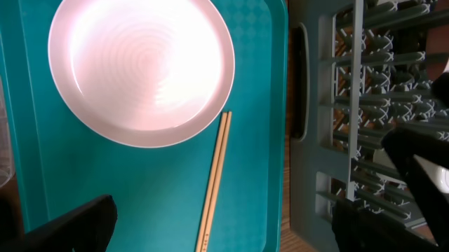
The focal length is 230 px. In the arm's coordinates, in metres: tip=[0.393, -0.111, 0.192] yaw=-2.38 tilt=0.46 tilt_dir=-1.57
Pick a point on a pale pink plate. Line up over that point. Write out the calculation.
Pale pink plate: pixel (141, 52)
Going straight down, the gripper lands at: (174, 136)
Error right in the picture ≈ -0.033 m
Error up in the picture ≈ 0.093 m
Picture right, in the arm's axes = (cos(yaw), sin(yaw)) = (cos(-2.38), sin(-2.38)) = (-0.724, -0.690)
Picture up, in the arm's axes = (-sin(yaw), cos(yaw)) = (0.690, -0.724)
Move = error right × picture right + error up × picture up = -0.033 × (-0.724, -0.690) + 0.093 × (0.690, -0.724) = (0.088, -0.045) m
Goal = tip + move = (0.393, -0.111) + (0.088, -0.045) = (0.481, -0.156) m
Distance to move = √(0.088² + (-0.045)²) = 0.099 m
Lined up to begin with (within 0.02 m)? 0.099 ≥ 0.02, so no
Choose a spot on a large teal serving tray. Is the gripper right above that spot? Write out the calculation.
Large teal serving tray: pixel (75, 166)
Going straight down, the gripper lands at: (174, 136)
Error right in the picture ≈ -0.107 m
Error up in the picture ≈ -0.032 m
Picture right, in the arm's axes = (cos(yaw), sin(yaw)) = (cos(-2.38), sin(-2.38)) = (-0.724, -0.690)
Picture up, in the arm's axes = (-sin(yaw), cos(yaw)) = (0.690, -0.724)
Move = error right × picture right + error up × picture up = -0.107 × (-0.724, -0.690) + (-0.032) × (0.690, -0.724) = (0.055, 0.097) m
Goal = tip + move = (0.393, -0.111) + (0.055, 0.097) = (0.448, -0.014) m
Distance to move = √(0.055² + 0.097²) = 0.112 m
Lined up (within 0.02 m)? 0.112 ≥ 0.02, so no
